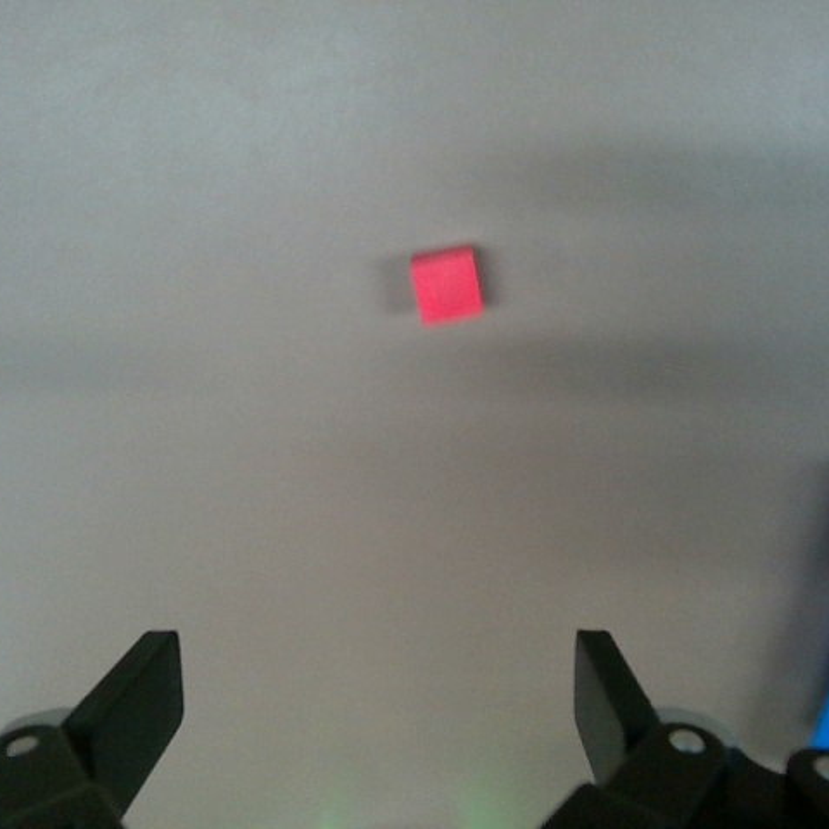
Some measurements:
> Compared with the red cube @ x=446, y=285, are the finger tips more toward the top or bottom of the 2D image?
Bottom.
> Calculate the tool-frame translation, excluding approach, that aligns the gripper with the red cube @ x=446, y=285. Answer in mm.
24 to the right; 119 up
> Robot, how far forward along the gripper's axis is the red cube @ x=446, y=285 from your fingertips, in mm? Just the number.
218
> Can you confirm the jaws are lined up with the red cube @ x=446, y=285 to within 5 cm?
No.
